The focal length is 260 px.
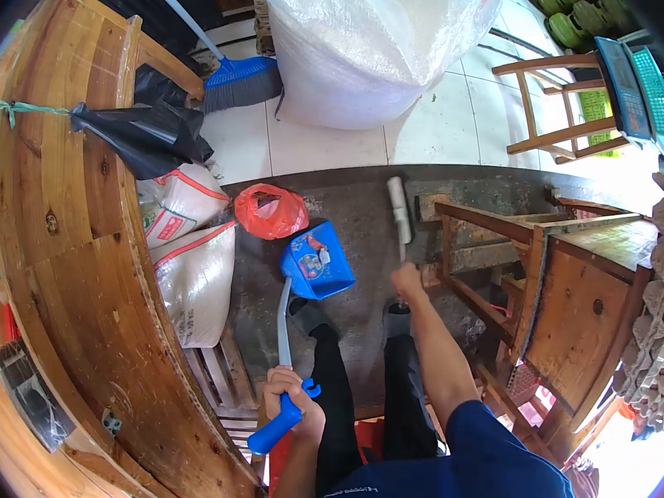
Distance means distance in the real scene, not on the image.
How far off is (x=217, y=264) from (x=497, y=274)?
109.8cm

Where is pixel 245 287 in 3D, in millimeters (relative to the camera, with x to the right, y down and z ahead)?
(-342, 152, 968)

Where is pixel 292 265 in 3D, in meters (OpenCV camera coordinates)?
(-0.137, 0.057, 0.870)

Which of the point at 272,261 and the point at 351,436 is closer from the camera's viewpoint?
the point at 351,436

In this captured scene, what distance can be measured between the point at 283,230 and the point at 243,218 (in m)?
0.123

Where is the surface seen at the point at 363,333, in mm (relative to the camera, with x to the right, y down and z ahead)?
(134, 362, 1045)

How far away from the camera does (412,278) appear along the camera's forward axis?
53.9cm

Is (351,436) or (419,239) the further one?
(419,239)

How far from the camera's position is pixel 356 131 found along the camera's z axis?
0.808 m

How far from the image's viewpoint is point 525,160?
85.9 centimetres

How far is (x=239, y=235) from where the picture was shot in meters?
0.918

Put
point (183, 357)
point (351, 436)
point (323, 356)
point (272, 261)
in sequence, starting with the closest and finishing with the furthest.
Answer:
1. point (183, 357)
2. point (351, 436)
3. point (323, 356)
4. point (272, 261)

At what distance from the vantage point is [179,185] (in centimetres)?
58.2

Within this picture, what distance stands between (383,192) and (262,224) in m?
0.479

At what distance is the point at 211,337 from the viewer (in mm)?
768

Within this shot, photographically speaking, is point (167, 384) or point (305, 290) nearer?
point (167, 384)

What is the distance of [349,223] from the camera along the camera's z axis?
3.071ft

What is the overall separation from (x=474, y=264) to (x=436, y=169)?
0.381 m

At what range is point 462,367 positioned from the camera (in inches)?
13.36

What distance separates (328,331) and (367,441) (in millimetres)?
441

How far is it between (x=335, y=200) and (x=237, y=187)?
13.93 inches

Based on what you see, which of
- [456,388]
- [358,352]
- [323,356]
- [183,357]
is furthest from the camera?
[358,352]

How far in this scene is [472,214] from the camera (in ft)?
2.090
